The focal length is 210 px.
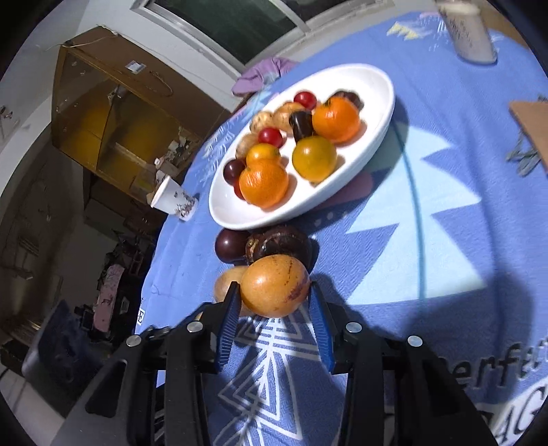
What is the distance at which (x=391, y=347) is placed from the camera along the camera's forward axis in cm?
6.9

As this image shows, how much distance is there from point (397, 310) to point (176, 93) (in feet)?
4.869

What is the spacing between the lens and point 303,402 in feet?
0.344

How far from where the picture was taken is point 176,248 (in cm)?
37.7

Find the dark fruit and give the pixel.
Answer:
[279,244]

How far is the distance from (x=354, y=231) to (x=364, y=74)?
185 millimetres

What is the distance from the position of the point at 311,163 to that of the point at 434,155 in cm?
9.9

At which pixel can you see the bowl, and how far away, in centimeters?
[377,113], 16.0 centimeters

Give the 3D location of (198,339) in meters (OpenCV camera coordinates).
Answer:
(-0.030, 0.041, 0.072)

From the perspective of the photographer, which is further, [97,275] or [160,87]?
[97,275]

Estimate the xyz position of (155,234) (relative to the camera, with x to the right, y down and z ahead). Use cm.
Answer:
(-120.9, 0.3, 188.6)

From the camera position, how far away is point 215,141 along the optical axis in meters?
0.573

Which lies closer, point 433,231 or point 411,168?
point 433,231

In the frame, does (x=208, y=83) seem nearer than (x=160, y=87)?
No

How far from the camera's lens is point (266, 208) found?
0.212m

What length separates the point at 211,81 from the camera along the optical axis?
1.132 m

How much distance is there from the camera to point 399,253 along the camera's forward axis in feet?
0.372

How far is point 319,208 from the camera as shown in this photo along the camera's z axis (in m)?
0.178

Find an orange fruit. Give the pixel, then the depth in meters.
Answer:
(274,284), 0.108 meters

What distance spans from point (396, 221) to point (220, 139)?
0.550 m
